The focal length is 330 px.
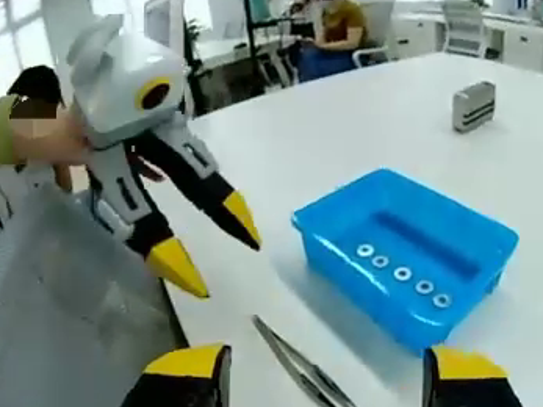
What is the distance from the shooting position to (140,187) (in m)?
0.220

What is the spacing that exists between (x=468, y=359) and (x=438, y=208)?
0.725 feet

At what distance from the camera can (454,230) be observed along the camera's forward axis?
26.2cm

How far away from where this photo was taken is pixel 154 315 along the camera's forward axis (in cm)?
29.6

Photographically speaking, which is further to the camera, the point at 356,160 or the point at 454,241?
the point at 356,160

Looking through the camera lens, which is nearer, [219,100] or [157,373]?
[157,373]

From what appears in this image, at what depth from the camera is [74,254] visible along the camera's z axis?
26.0 centimetres

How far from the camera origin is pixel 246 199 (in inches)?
17.17

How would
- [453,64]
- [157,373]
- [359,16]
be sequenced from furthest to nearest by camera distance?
[359,16]
[453,64]
[157,373]

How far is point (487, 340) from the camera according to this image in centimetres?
19.7

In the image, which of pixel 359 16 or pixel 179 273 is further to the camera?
pixel 359 16

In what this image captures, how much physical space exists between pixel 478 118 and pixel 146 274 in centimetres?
55.1

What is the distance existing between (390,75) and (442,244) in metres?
0.693

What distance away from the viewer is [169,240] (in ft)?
0.699

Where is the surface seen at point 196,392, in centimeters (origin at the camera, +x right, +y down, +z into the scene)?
(-2.1, 4.9, 7.6)

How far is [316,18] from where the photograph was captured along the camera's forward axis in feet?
6.607

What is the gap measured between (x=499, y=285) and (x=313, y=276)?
6.79 inches

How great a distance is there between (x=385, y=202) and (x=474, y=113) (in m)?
0.292

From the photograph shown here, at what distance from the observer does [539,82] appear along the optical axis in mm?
653

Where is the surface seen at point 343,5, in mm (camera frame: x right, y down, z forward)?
(422, -1272, 1810)

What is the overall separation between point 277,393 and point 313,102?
2.078 ft

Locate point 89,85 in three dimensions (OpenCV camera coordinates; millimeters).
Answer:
(-114, -69, 171)

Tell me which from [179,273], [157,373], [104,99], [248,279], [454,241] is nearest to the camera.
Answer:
[157,373]
